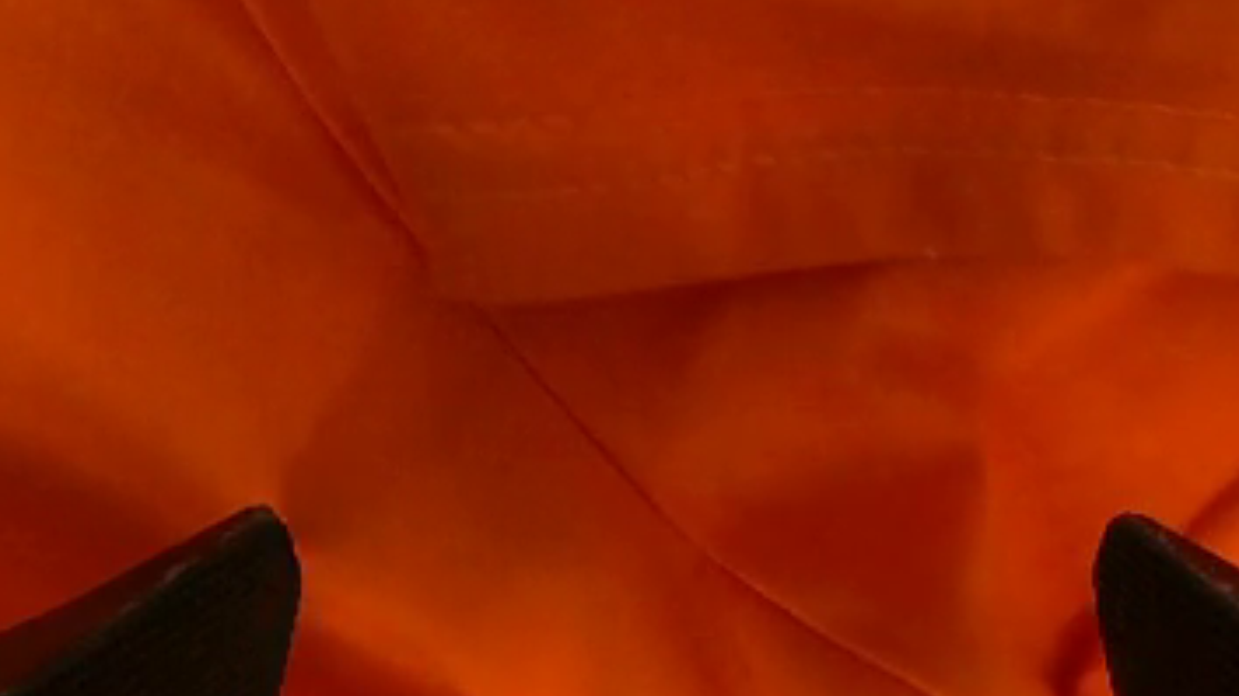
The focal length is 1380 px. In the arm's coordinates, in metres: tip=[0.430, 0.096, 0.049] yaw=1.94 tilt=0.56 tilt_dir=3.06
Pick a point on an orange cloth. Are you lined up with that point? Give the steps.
Orange cloth: pixel (701, 89)
Spot straight below the gripper: (660, 491)
Gap right in the picture: about 0.003 m
Gap up in the picture: about 0.047 m
Picture right, in the arm's axes = (cos(yaw), sin(yaw)) = (cos(1.94), sin(1.94)) = (-0.361, 0.933)
Picture up, in the arm's axes = (-sin(yaw), cos(yaw)) = (-0.933, -0.361)
Move = gap right * picture right + gap up * picture up = 0.003 * (-0.361, 0.933) + 0.047 * (-0.933, -0.361) = (-0.045, -0.014) m
Target = tip + move = (0.430, 0.096) + (-0.045, -0.014) = (0.385, 0.082) m
Distance to move = sqrt((-0.045)^2 + (-0.014)^2) = 0.047 m
Lined up (within 0.02 m)? 0.047 >= 0.02, so no
